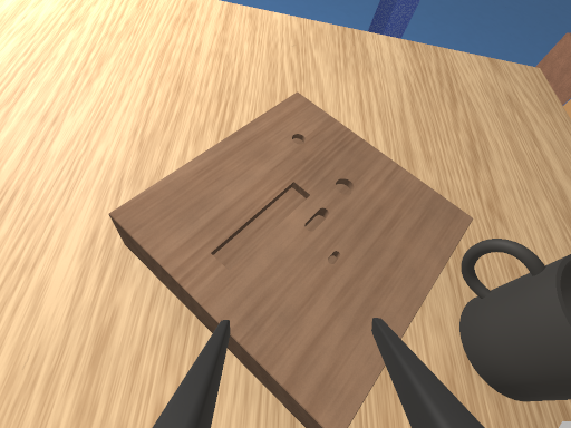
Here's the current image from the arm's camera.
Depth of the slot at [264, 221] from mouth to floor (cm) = 0.8
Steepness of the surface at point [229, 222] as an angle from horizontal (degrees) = 0
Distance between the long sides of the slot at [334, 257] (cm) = 0.6
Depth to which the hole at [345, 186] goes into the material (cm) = 0.7
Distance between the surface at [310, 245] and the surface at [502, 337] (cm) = 14.8
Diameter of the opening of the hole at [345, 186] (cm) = 1.6
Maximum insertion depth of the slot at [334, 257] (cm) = 0.8
